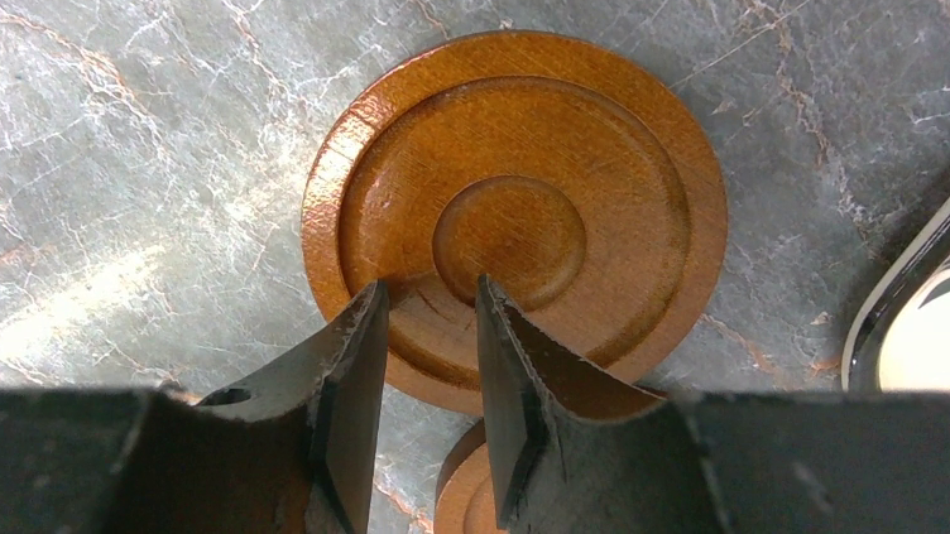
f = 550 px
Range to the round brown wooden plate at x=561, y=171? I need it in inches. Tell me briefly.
The camera is separated from the round brown wooden plate at x=561, y=171 by 5 inches.
